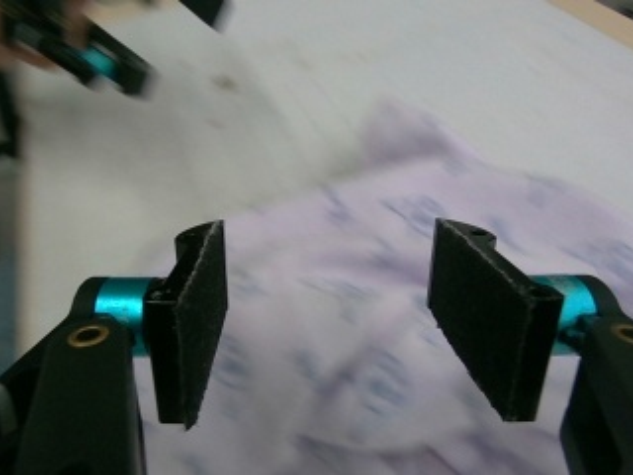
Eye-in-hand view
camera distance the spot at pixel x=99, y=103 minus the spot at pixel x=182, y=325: 286 mm
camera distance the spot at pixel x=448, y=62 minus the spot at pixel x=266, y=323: 151 mm
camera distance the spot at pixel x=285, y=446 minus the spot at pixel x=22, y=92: -178 mm
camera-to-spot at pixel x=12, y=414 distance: 62 mm
